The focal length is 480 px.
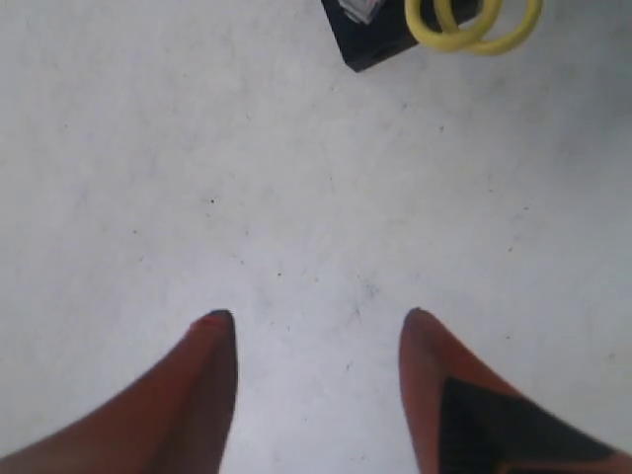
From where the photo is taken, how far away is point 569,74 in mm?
186

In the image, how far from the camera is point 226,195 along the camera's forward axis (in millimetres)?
232

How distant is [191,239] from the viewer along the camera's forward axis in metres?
0.24

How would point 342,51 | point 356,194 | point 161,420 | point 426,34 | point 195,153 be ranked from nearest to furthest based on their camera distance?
point 161,420 < point 426,34 < point 342,51 < point 356,194 < point 195,153

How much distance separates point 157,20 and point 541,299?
0.21 metres

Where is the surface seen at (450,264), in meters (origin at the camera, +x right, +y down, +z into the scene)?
(0.057, 0.021, 0.205)

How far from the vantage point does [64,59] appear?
0.25 meters

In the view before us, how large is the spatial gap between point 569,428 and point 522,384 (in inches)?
5.63

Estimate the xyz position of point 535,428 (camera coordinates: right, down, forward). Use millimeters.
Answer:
(32, 31, 71)

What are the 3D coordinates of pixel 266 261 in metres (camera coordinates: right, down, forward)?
(-0.023, 0.022, 0.229)

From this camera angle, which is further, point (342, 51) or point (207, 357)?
point (342, 51)

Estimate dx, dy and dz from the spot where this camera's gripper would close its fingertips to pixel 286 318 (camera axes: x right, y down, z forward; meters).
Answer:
(-0.015, 0.017, 0.109)

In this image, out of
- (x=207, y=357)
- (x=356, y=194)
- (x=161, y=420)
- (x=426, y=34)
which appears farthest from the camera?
(x=356, y=194)

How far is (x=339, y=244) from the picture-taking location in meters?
0.22

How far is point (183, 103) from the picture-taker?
0.23 m

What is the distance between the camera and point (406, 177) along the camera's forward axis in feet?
0.68

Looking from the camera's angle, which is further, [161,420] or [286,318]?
[286,318]

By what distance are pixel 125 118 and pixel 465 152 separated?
16.4 cm

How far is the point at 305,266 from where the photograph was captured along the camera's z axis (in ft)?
0.73

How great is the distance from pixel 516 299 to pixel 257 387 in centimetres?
12.6

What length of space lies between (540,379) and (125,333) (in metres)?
0.20

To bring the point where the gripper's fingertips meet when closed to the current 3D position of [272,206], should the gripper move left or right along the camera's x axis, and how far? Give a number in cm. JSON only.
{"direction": "left", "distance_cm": 2.2}

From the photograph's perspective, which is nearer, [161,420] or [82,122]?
[161,420]

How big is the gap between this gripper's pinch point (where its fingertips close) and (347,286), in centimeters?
10.0

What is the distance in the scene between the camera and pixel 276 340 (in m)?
0.23

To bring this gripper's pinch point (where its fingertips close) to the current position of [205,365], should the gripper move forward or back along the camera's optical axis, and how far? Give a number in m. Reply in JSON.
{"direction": "back", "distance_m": 0.030}
